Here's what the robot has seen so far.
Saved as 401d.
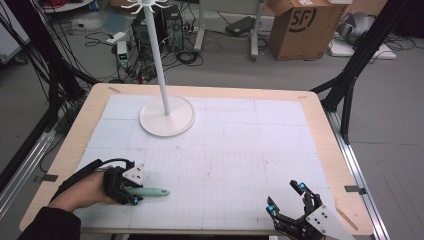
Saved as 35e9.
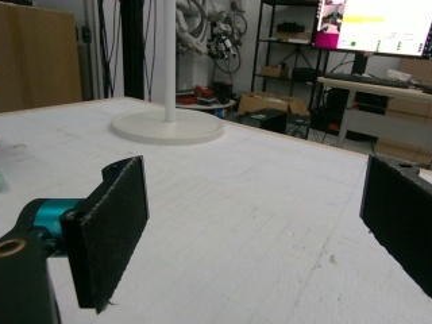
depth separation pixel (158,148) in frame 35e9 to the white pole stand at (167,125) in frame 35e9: 0.09 metres.
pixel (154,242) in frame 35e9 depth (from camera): 0.25 metres.
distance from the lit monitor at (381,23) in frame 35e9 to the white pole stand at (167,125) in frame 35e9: 1.59 metres.
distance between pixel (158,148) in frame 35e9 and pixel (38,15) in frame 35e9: 1.71 metres.
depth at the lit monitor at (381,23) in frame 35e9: 1.57 metres.
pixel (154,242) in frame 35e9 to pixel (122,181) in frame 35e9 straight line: 0.18 metres.
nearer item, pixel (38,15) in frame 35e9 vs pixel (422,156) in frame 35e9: Pixel (38,15) in frame 35e9.
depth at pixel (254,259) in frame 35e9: 0.24 metres.
